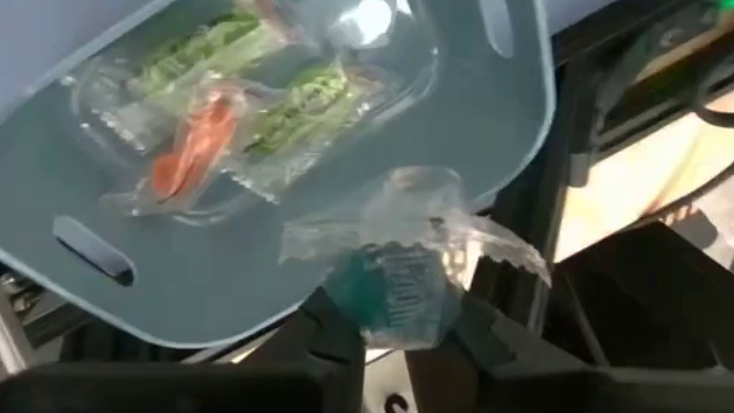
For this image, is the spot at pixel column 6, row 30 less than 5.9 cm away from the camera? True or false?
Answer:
false
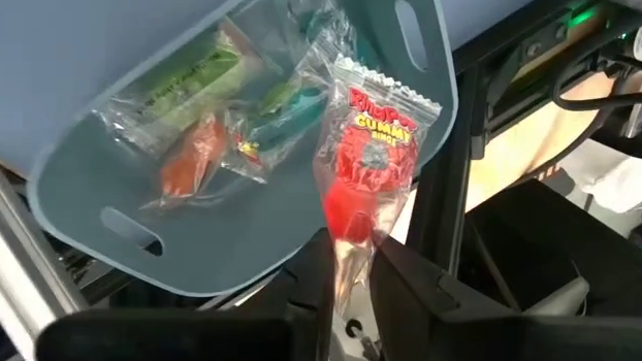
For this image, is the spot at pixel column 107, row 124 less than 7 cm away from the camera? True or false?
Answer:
false
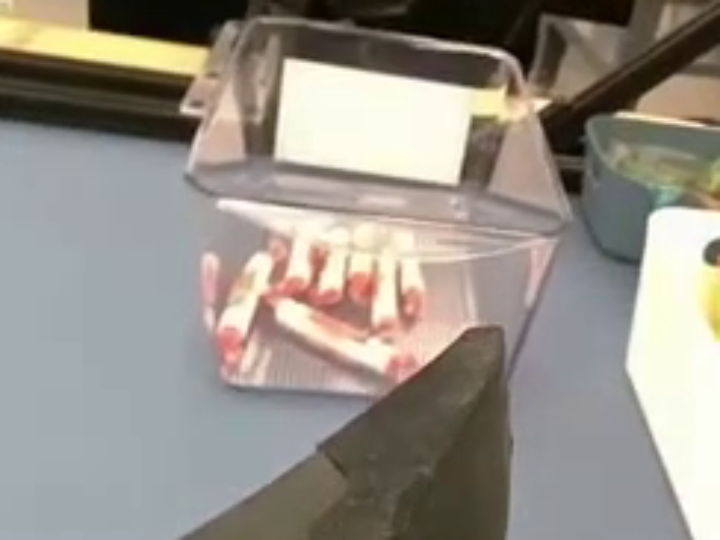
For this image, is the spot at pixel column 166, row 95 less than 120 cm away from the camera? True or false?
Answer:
true
